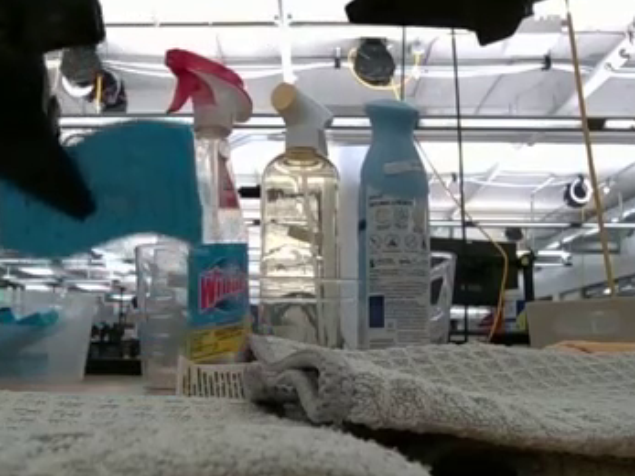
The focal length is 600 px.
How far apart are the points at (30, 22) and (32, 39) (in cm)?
1.7
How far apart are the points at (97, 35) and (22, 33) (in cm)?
4.2
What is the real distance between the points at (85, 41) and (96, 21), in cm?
1.7
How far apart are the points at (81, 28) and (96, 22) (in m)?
0.01
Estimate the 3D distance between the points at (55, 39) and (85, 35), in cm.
1.7
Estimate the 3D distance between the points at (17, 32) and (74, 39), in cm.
3.1
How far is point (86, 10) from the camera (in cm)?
32.8
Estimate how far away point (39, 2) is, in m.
0.31
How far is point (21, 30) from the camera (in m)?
0.32
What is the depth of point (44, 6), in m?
0.31
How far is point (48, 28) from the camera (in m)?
0.33
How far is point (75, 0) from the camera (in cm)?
31.2
